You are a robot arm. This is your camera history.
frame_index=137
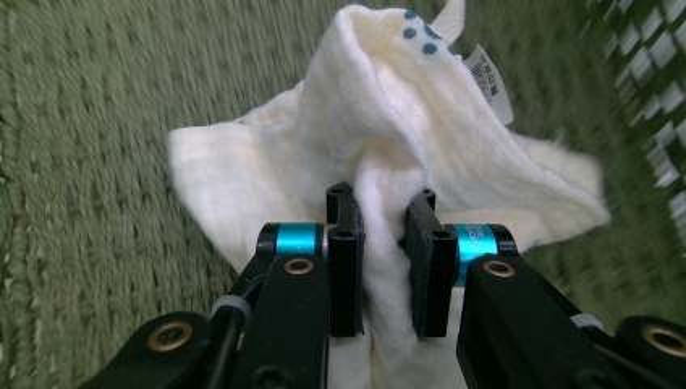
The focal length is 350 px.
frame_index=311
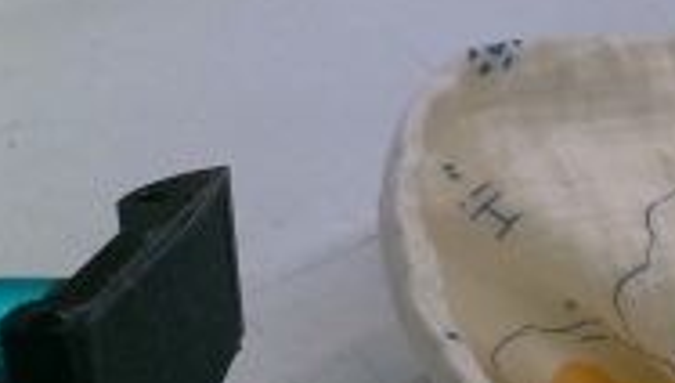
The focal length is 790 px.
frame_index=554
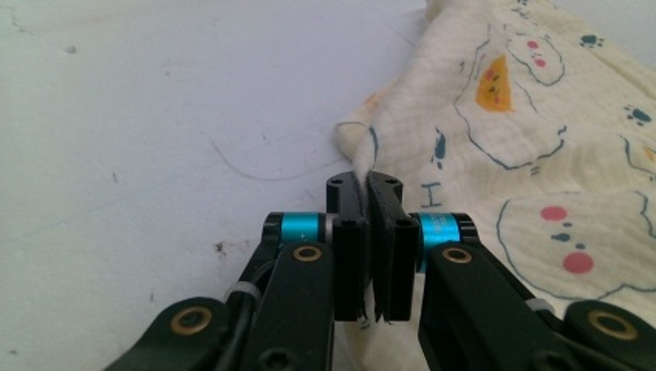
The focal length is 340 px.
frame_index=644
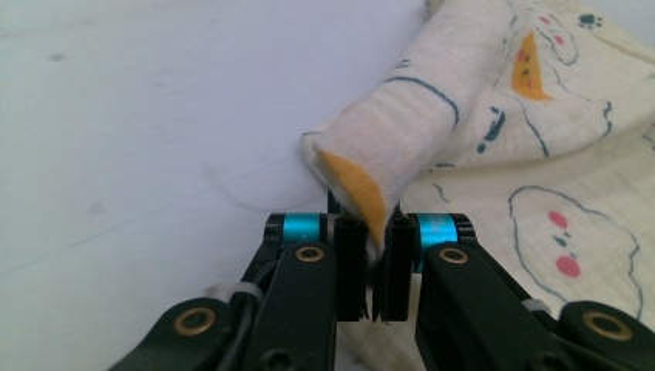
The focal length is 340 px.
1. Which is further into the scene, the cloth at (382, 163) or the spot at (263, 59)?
The spot at (263, 59).
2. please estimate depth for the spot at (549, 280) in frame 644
4.1 inches.
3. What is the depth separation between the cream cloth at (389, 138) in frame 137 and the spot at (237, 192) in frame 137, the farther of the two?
1.1 inches.
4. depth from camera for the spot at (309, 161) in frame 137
4.9 inches.
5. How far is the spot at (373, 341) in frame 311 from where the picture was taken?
8.4 inches.
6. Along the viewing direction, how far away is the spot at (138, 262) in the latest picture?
4.6 inches.
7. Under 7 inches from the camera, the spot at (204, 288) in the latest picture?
Yep.
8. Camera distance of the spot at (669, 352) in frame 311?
6.3 inches.
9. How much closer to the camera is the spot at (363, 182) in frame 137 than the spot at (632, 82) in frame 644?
4.0 inches.
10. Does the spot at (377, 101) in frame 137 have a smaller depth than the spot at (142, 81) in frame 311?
Yep.
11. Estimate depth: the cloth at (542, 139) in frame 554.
6.1 inches.
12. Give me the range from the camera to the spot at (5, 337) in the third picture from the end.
2.7 inches.
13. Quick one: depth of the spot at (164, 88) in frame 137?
6.2 inches.
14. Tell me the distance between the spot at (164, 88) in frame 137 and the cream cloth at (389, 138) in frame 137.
4.6 inches.
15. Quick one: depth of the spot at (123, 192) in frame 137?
6.0 inches.
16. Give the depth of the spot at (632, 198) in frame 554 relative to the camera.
5.5 inches.
